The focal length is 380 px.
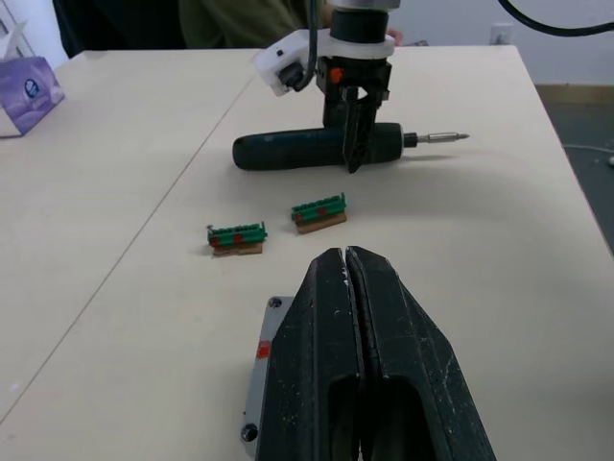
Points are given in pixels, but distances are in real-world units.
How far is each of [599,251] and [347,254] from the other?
10.83 inches

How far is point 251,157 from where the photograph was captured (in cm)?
36.3

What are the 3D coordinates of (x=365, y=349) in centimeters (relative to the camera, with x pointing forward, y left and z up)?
(6.2, -1.0, -2.0)

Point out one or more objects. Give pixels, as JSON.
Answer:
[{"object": "lid", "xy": [261, 376]}]

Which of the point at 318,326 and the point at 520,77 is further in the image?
the point at 520,77

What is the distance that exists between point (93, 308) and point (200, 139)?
225 mm

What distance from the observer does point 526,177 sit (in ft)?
1.09

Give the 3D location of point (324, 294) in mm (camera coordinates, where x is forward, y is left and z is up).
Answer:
(70, -3, -12)

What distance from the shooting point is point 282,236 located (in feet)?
1.00

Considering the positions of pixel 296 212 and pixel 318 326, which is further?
pixel 296 212

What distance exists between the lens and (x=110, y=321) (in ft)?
0.87

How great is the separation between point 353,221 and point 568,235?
6.38 inches

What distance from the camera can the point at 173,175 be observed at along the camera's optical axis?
0.39 m

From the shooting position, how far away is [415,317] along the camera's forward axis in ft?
0.22

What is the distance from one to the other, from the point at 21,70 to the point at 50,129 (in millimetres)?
82

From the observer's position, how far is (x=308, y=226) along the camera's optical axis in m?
0.30

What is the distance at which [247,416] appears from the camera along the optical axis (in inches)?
6.09

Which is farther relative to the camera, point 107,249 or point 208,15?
point 208,15
